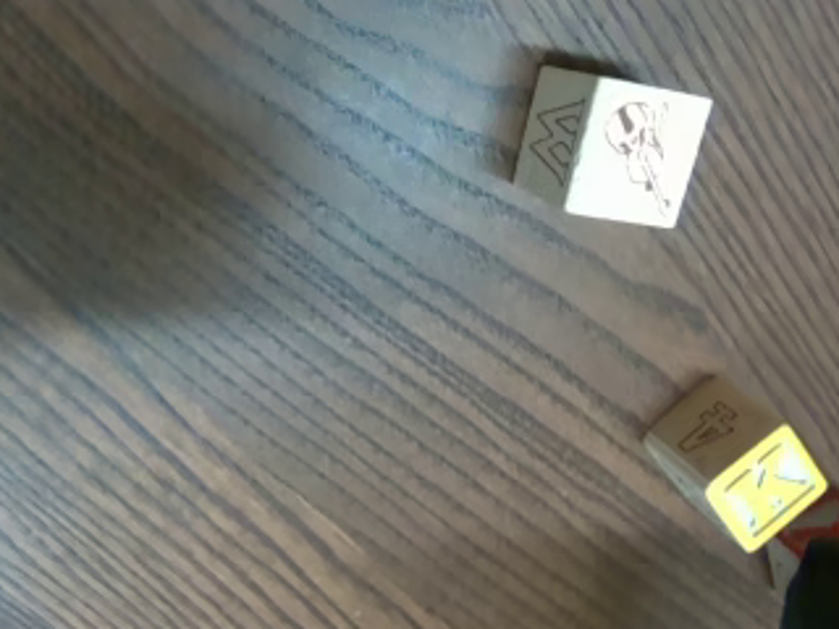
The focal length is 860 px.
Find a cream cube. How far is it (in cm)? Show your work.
Location: (609, 148)
Opposite edges: (525, 132), (692, 167)
Size in the image = √((692 − 525)² + (167 − 132)²) = 171 px
Real size ≈ 3.9 cm
Depth = focal length × real size / size in the image = 860 × 3.9 / 171 = 19.6 cm
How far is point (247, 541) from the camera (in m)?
0.23
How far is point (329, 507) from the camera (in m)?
0.24
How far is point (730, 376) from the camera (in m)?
0.26
